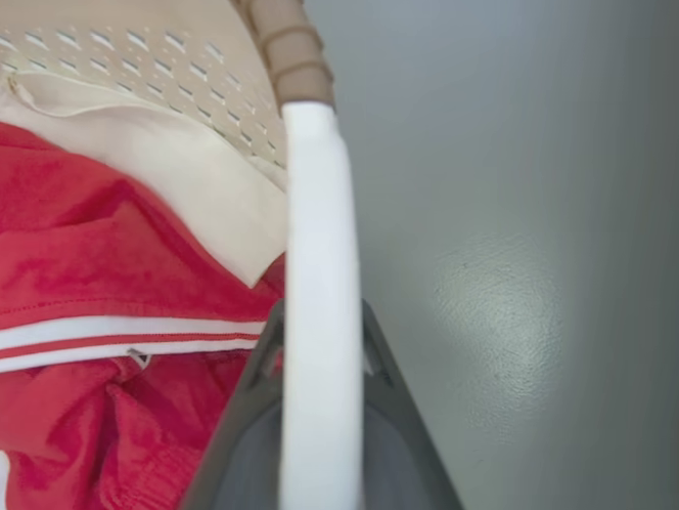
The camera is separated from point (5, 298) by 145 millimetres.
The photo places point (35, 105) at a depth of 174 millimetres.
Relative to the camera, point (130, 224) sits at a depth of 167 millimetres.
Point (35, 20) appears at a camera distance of 154 millimetres.
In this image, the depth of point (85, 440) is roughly 153 millimetres.
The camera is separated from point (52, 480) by 153 millimetres.
